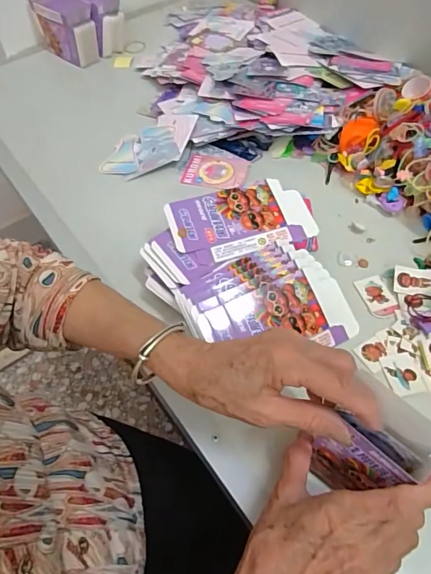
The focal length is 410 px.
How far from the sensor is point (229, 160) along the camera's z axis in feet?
1.931

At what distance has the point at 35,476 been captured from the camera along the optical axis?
30.8 cm

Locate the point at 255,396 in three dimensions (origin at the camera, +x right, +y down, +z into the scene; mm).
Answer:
(26, 73, 272)

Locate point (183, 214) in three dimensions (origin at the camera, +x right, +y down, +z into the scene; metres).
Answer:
(-0.034, -0.077, 0.441)

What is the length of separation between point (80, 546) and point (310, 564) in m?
0.186

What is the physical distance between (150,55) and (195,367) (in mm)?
709

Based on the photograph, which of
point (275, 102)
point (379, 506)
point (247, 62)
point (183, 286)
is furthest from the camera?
point (247, 62)

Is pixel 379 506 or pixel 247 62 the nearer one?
pixel 379 506

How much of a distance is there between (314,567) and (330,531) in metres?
0.024

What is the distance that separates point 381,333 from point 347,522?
20.5 cm

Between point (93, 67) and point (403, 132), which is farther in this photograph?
point (93, 67)

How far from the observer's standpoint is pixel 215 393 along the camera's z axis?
0.899 feet

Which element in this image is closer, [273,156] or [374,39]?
[273,156]

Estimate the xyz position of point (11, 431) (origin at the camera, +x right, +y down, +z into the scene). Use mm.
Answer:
(-149, 105, 301)

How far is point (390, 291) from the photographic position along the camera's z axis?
1.453 feet

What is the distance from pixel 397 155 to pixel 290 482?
414mm

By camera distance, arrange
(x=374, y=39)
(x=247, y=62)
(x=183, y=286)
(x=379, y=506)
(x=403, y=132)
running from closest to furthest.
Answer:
(x=379, y=506) → (x=183, y=286) → (x=403, y=132) → (x=247, y=62) → (x=374, y=39)

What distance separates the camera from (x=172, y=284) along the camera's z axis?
41.4 cm

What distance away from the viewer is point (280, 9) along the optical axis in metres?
0.827

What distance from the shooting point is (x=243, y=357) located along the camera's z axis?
10.80 inches

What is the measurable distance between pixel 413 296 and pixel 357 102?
0.320m

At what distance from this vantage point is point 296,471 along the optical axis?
0.312m

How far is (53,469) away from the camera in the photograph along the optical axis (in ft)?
1.172
